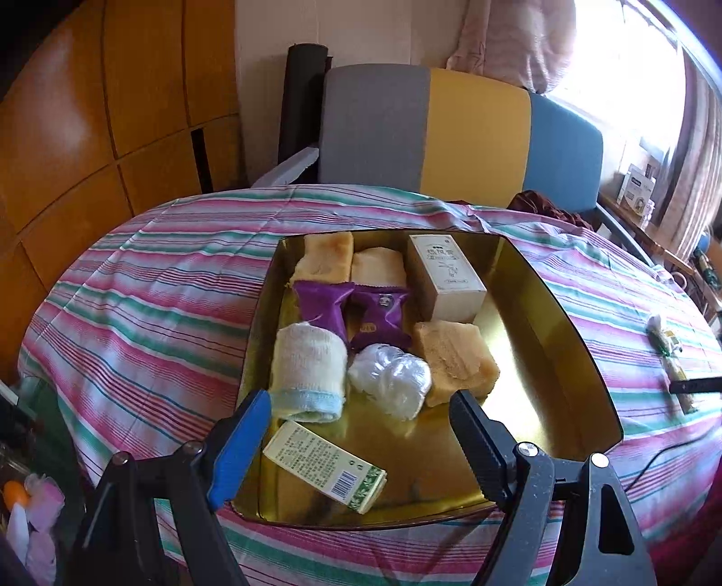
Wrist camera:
Query: For the gold tray at x=563, y=325 and the rolled towel at x=309, y=368, which is farther from the camera?
Result: the gold tray
Query: how far is it the gold tray at x=563, y=325 to the rolled towel at x=309, y=368
Use centimetres.
Result: 23.1 cm
Query: Need depth of pixel x=499, y=385 from the camera. Use centimetres.
Result: 22.1 cm
Query: Measure how far pixel x=469, y=319 and pixel x=268, y=471 are from each other. Use centimetres.
Result: 22.6 cm
